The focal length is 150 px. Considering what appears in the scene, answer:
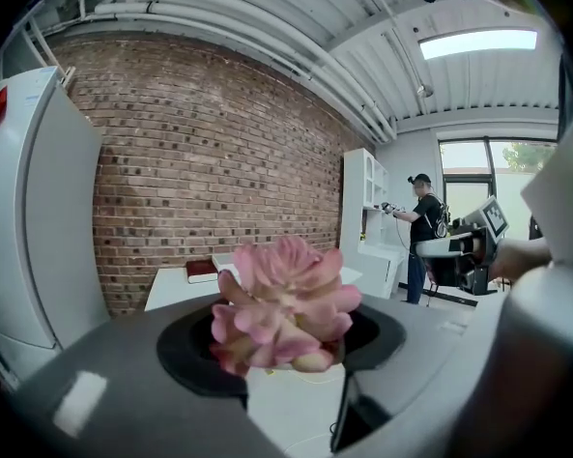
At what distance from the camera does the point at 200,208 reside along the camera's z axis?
0.842m

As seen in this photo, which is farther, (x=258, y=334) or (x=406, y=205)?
(x=406, y=205)

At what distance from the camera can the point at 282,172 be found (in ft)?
3.892

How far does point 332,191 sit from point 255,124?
1110mm

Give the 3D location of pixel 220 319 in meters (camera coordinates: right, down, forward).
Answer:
(-0.038, 0.053, 0.074)

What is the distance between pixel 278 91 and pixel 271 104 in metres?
0.223

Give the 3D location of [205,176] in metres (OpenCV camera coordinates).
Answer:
(-0.522, -0.334, 0.829)

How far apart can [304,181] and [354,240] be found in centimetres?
86.8

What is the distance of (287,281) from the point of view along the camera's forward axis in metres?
0.085

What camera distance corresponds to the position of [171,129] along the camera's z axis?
64.2cm

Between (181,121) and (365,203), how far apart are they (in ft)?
6.034

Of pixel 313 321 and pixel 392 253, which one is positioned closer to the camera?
pixel 313 321

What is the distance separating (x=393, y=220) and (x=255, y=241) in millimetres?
2401

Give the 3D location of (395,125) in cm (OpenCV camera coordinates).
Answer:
(202.7, -189.3, 193.8)

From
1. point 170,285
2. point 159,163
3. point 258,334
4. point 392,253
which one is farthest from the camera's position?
point 392,253

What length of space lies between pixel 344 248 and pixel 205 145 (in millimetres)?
1698

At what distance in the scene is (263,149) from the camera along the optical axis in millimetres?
1049

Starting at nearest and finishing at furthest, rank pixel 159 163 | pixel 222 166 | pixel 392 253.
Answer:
pixel 159 163 < pixel 222 166 < pixel 392 253

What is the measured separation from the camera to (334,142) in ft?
5.254

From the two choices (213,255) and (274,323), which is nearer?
(274,323)

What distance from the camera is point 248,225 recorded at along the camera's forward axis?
1.064 meters

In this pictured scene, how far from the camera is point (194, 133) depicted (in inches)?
28.91

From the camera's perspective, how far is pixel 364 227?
214.5 cm
